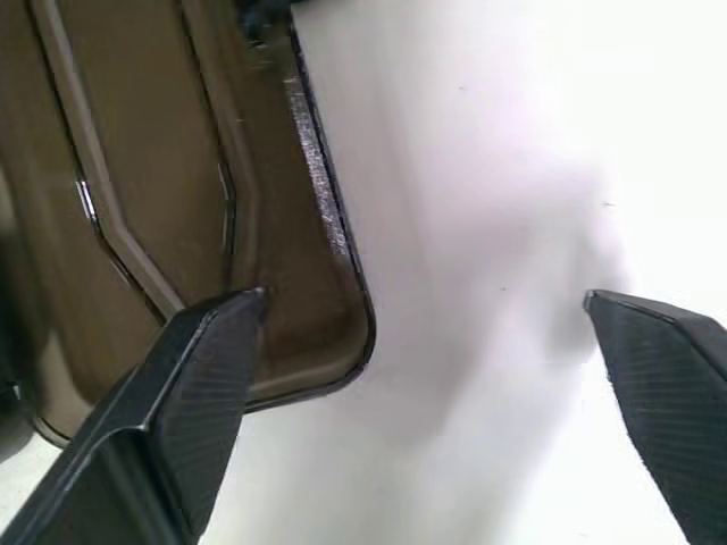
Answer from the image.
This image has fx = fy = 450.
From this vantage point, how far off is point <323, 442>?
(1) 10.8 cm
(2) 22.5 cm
(1) 10.8 cm
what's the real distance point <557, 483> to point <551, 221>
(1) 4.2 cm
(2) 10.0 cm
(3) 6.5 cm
(3) 6.5 cm
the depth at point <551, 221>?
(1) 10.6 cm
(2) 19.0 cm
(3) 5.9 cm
(1) 10.6 cm
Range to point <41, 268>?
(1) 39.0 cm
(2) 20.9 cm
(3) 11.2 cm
(3) 11.2 cm
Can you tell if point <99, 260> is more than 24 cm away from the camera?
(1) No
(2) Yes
(1) No
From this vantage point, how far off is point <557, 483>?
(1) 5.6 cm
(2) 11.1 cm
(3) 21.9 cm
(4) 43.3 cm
(2) 11.1 cm
